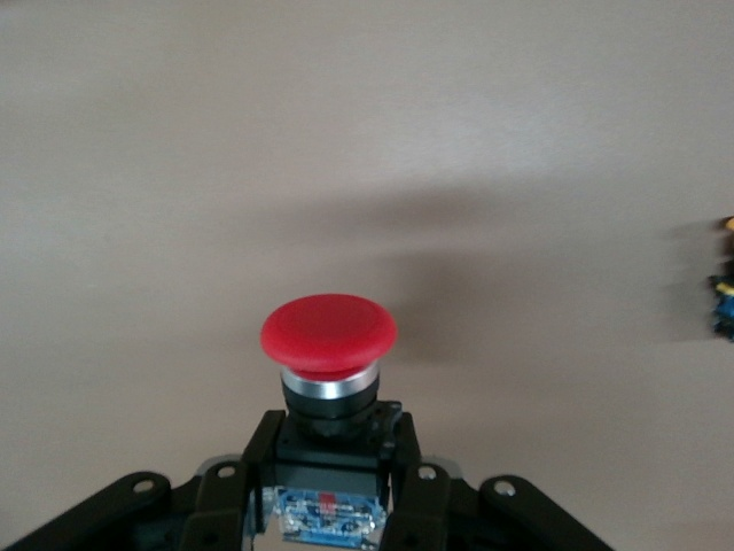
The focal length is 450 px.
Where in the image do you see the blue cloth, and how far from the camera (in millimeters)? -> I can't see the blue cloth here.
What's the straight distance from point (x=662, y=351) over to point (x=367, y=487)? No need to be exact. -> 269mm.
Estimate the distance between the camera and the button. No need to be exact. -> 119mm.
